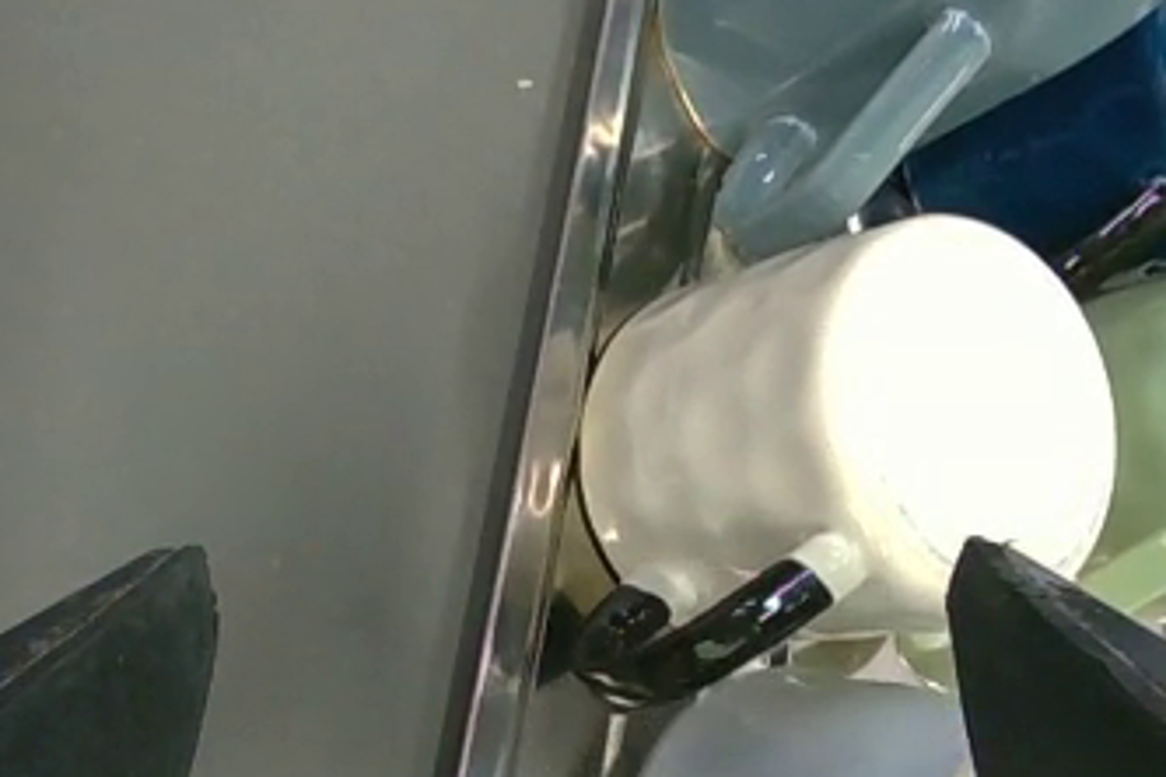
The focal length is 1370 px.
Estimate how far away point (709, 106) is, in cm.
34.8
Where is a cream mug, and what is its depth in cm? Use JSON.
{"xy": [856, 404], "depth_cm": 25.3}
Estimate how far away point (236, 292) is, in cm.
28.4
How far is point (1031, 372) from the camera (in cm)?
27.5
